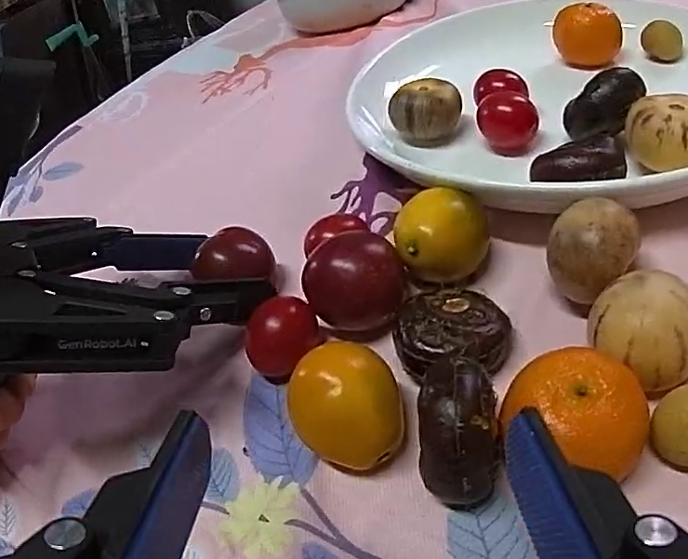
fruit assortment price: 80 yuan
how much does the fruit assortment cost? the fruit assortment costs 80 yuan.
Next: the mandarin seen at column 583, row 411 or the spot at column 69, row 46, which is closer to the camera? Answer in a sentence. The closer one is the mandarin seen at column 583, row 411.
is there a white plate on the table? yes, there's a white plate with some fruit on it.
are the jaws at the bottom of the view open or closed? wide open
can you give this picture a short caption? robot grippers sorting colourful fruit
